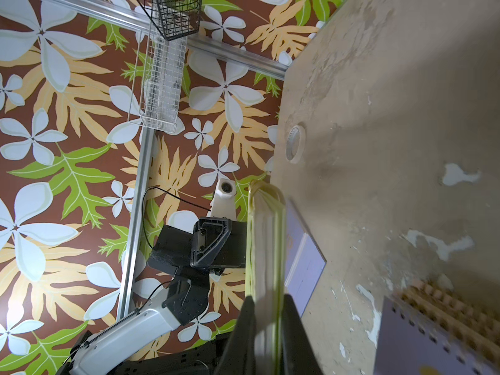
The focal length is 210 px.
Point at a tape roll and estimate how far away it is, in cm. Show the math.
Pixel: (295, 139)
Opposite edges: (293, 163), (297, 125)
Span in the image = sqrt((297 - 293)**2 + (163 - 125)**2) = 38 px
Real span ~ 9.2 cm
Distance from the camera = focal length * real span / span in the image = 210 * 9.2 / 38 = 50.8 cm
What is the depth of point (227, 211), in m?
0.402
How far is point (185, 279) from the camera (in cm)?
37.3
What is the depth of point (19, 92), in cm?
56.8
